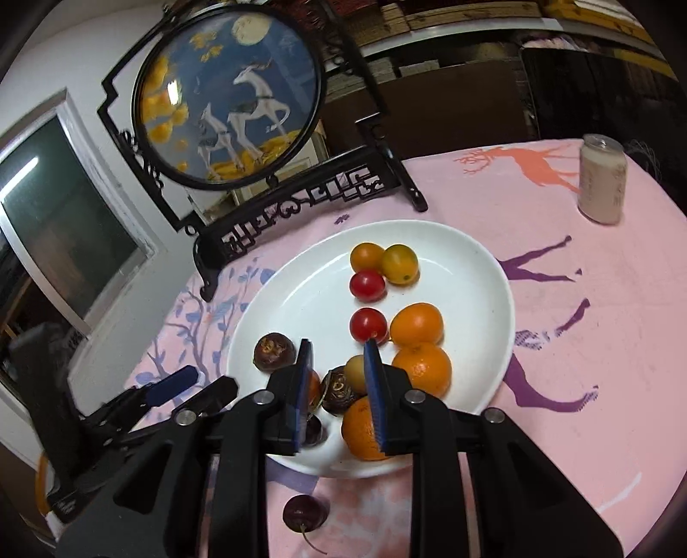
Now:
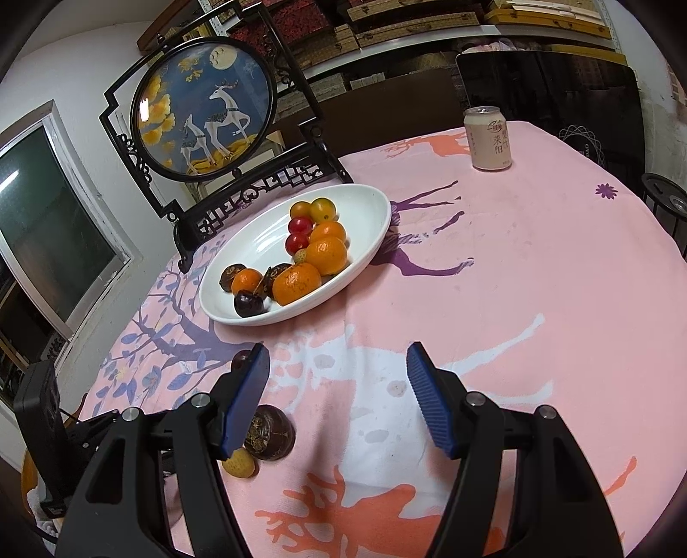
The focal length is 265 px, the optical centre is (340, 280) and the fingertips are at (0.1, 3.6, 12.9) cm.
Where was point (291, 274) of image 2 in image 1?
[371, 423]
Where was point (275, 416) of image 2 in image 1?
out of view
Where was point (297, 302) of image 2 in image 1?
[380, 464]
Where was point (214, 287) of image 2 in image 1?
[245, 361]
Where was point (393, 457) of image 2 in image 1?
out of view
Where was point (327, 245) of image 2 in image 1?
[427, 367]
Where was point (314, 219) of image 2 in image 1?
[387, 274]
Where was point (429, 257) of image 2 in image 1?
[550, 377]
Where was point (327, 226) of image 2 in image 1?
[418, 315]
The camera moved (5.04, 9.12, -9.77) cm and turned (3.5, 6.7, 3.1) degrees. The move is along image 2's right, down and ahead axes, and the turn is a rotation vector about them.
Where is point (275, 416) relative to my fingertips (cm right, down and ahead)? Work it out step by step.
Same point in image 1: out of view, so can't triangulate
Estimated depth ≈ 16.0 cm
Right of the camera ≈ -4.4 cm
Down from the camera ≈ 9.3 cm
From the fingertips = (right, down, depth) - fingertips = (-4.4, 9.3, 16.0) - (0.1, 3.6, 12.9) = (-4.5, 5.7, 3.1) cm
Would closing now pinch that exact spot? no
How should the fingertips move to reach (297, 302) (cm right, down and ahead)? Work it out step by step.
Same point in image 1: (380, 464)
Lens distortion: too large to triangulate
Estimated depth ≈ 20.9 cm
Right of the camera = (x - centre x) * depth / focal length = (297 - 340) * 20.9 / 265 = -3.4 cm
Down from the camera = (y - centre y) * depth / focal length = (302 - 280) * 20.9 / 265 = 1.7 cm
From the fingertips = (right, down, depth) - fingertips = (-3.4, 1.7, 20.9) - (0.1, 3.6, 12.9) = (-3.5, -1.9, 8.0) cm
Would closing now pinch that exact spot? no
